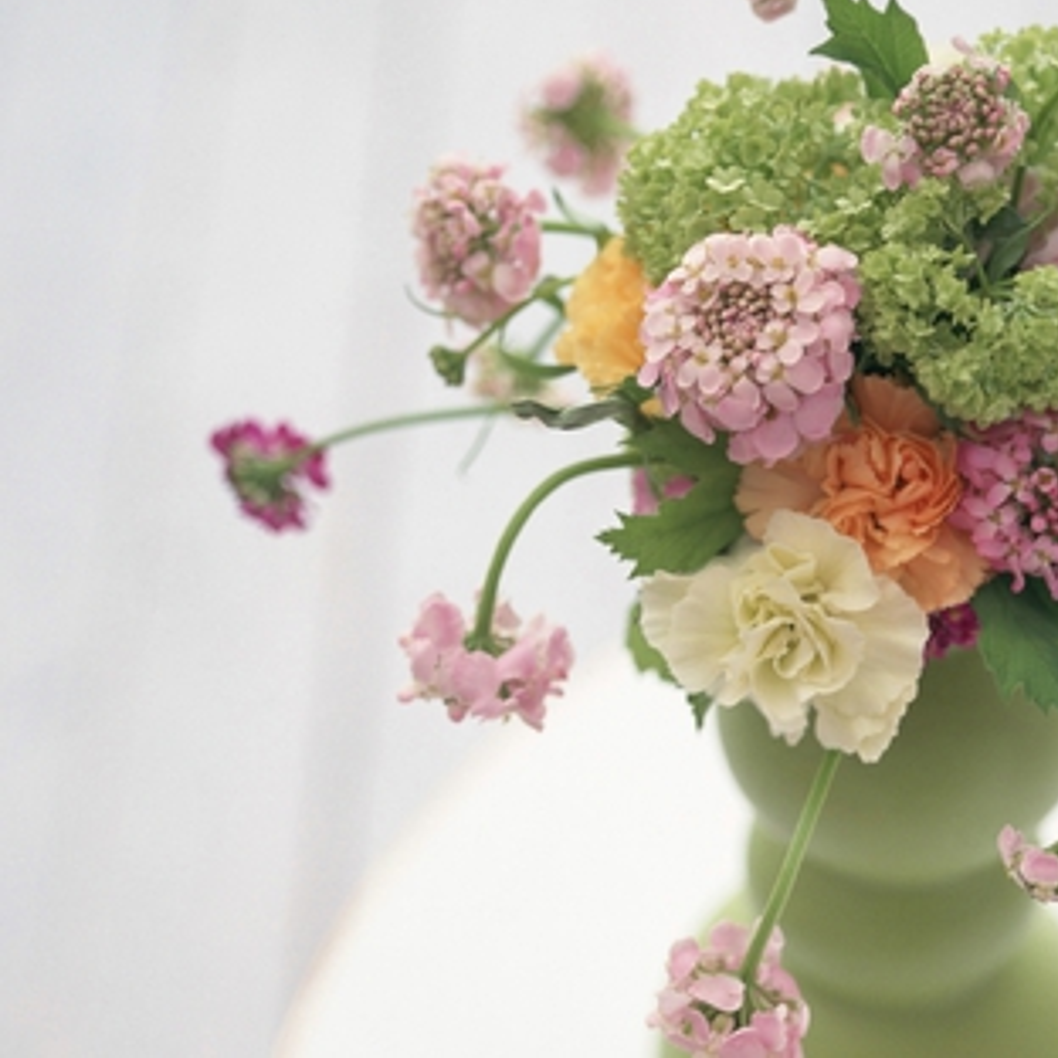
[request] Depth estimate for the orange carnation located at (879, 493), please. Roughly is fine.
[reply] around 66 cm
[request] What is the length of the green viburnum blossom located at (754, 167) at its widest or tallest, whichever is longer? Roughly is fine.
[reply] around 7 cm
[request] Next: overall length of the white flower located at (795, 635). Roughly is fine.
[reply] around 7 cm
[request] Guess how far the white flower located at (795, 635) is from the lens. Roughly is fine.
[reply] around 65 cm
